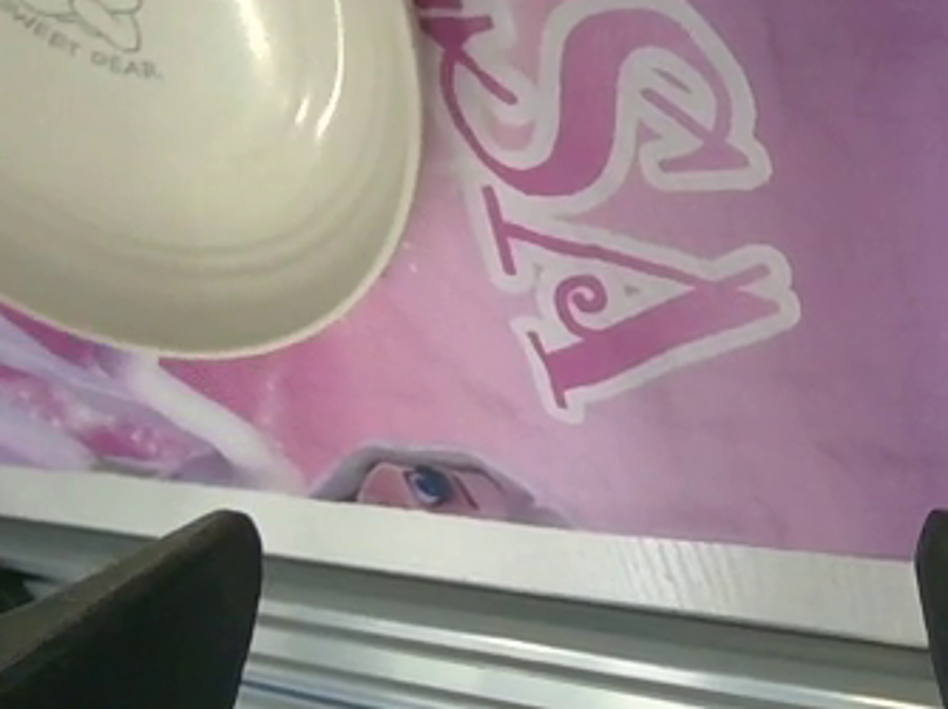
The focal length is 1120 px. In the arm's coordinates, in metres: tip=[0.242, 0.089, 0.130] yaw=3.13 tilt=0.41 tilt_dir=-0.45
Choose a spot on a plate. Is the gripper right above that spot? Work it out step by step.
Plate: at (97, 52)
Spot straight below the gripper: (795, 142)
Gap right in the image ~ -0.182 m
Gap up in the image ~ -0.011 m (measured parallel to the ground, though from here the point appears above the landing spot)
Image right, in the arm's axes = (cos(yaw), sin(yaw)) = (cos(3.13), sin(3.13)) = (-1.000, 0.012)
Image up, in the arm's axes = (-sin(yaw), cos(yaw)) = (-0.012, -1.000)
Move = gap right * image right + gap up * image up = -0.182 * (-1.000, 0.012) + (-0.011) * (-0.012, -1.000) = (0.182, 0.009) m
New position = tip + move = (0.242, 0.089) + (0.182, 0.009) = (0.424, 0.098) m
Distance to move = sqrt(0.182**2 + 0.009**2) = 0.182 m
Lined up (within 0.02 m)? 0.182 >= 0.02, so no
